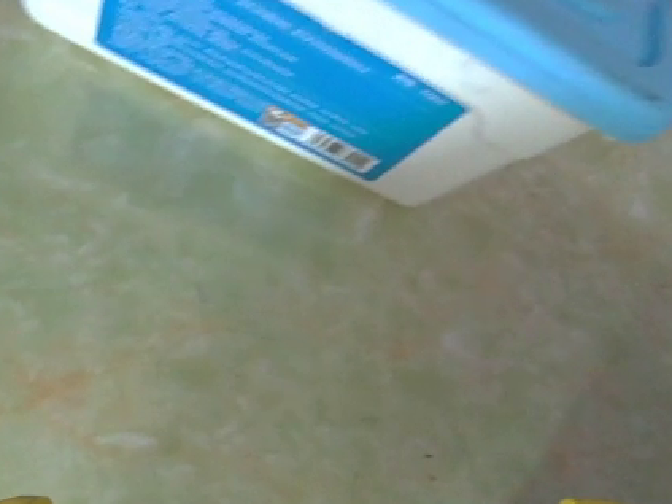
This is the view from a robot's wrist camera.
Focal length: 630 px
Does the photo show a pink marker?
nope
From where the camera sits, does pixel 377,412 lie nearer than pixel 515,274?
yep
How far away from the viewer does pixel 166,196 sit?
about 35.4 cm
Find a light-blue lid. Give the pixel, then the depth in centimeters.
424,10, 23.8 cm
